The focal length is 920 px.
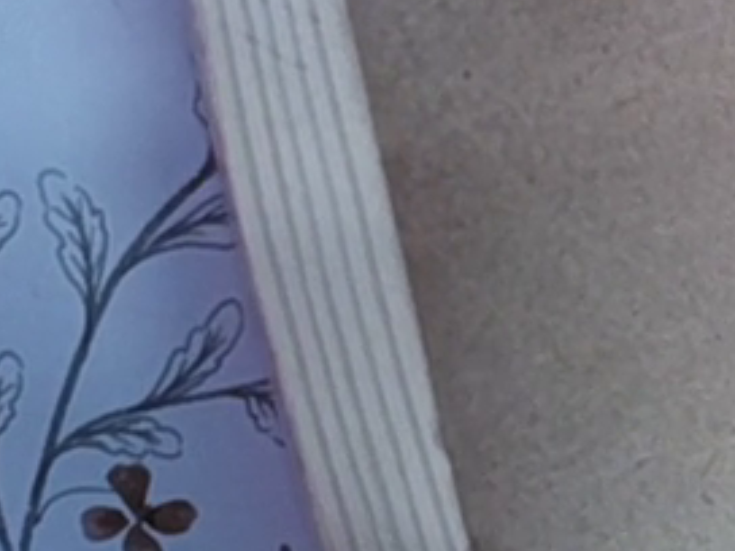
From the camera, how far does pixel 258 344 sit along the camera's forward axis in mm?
104

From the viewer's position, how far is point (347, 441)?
9.0 cm

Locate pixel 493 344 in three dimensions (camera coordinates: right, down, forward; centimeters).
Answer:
(1.4, 0.8, 10.3)

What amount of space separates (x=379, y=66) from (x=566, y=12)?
0.075ft

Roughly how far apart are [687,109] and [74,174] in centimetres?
7.2

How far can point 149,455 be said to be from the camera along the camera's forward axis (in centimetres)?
10.2

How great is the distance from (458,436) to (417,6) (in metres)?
0.049

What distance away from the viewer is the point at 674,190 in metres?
0.105

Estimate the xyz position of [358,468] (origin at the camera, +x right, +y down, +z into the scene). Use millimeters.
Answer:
(-1, 19, 91)

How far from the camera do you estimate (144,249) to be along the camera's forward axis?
10.1cm

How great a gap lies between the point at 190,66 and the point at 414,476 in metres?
0.051

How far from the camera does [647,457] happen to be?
0.349 ft

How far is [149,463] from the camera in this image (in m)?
0.102

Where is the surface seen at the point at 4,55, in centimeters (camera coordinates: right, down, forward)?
(-4.2, -2.4, 9.7)

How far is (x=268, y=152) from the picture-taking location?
8.8cm

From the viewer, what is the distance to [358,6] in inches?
3.94

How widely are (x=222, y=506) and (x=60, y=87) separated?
51 mm
